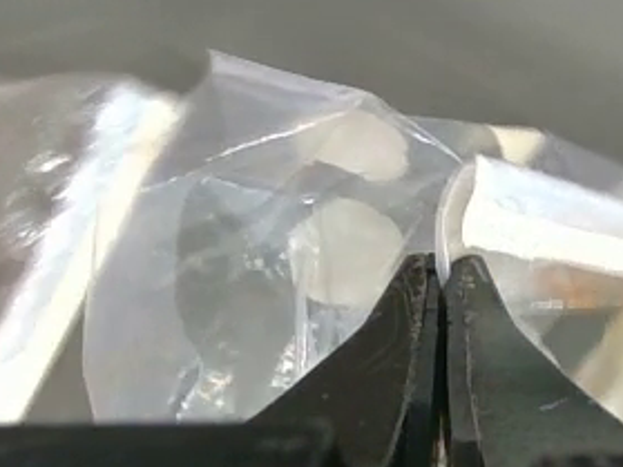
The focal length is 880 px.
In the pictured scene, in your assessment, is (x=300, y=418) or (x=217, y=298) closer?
(x=300, y=418)

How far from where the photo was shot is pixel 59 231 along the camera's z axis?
0.718 ft

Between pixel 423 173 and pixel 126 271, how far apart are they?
0.075m

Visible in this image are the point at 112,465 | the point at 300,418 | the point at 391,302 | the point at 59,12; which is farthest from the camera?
the point at 59,12

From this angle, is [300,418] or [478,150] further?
[478,150]

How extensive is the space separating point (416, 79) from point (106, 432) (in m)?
0.184

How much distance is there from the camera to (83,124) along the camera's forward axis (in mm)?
214

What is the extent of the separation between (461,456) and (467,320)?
0.134 feet

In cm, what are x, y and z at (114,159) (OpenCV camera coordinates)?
(-4.6, -1.8, 21.4)

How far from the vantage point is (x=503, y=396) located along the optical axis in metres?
0.090

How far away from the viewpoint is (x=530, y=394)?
90 millimetres

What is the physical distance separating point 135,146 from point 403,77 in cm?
6.6

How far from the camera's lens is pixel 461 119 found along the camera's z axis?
216 mm

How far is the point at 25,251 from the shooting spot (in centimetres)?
22.3

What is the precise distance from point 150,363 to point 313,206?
5.5 cm

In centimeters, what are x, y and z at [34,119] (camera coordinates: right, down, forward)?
(-6.4, -2.7, 21.4)

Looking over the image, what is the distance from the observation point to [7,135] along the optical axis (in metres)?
0.215

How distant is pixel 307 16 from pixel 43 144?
0.069 m

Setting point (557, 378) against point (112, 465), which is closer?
point (112, 465)

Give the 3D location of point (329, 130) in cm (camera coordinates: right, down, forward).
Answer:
(0.5, -2.5, 21.1)

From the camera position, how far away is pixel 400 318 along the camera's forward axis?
11.7 centimetres

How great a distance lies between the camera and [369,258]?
205 mm

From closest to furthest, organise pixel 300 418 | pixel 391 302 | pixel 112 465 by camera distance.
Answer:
1. pixel 112 465
2. pixel 300 418
3. pixel 391 302
